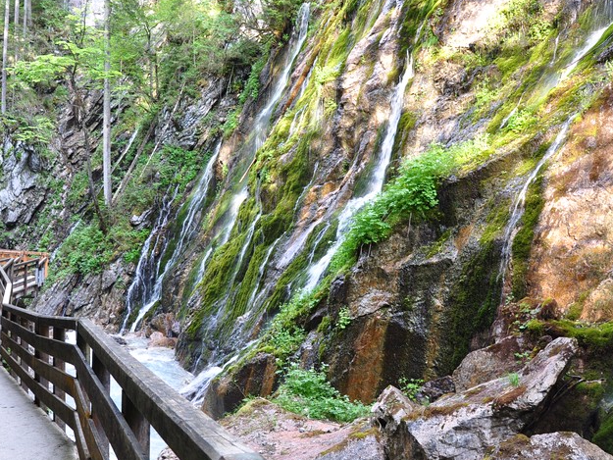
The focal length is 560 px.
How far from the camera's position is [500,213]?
686 cm

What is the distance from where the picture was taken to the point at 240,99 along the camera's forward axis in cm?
2323

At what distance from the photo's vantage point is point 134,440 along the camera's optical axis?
7.63 ft

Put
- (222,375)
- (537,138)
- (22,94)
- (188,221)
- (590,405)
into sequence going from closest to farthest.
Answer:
(590,405) < (537,138) < (222,375) < (188,221) < (22,94)

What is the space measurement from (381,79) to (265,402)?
25.2ft

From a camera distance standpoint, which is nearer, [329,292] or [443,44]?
[329,292]

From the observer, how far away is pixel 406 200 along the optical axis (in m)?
7.61

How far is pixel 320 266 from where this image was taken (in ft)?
32.2

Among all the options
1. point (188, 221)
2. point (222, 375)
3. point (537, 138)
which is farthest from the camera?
point (188, 221)

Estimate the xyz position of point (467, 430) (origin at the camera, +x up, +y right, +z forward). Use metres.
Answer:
(-1.52, 1.22, 4.23)

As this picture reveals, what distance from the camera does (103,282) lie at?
21933mm

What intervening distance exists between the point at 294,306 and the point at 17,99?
24273 millimetres

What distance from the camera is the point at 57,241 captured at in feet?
94.7

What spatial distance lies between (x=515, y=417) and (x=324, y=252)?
6.12 metres

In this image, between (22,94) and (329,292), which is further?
(22,94)

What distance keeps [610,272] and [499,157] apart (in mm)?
2293

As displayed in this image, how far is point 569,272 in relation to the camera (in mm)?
5860

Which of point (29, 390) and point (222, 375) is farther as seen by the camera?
point (222, 375)

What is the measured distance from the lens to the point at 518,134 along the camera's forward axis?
7.67 metres

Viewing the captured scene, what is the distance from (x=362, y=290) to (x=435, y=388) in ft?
5.99

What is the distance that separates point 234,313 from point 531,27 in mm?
7928

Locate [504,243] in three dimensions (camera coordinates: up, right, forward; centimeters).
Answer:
(-16, 227, 649)

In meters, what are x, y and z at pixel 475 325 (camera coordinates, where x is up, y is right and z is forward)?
(-1.08, 1.92, 6.40)
